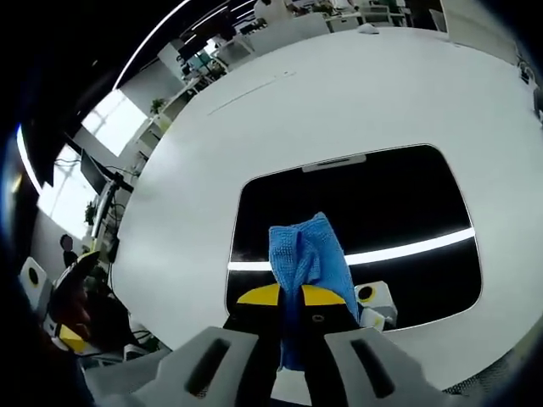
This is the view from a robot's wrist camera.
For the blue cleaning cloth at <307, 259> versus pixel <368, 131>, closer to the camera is the blue cleaning cloth at <307, 259>.
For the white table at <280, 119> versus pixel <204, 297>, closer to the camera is pixel <204, 297>.
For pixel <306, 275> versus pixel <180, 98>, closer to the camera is pixel <306, 275>.
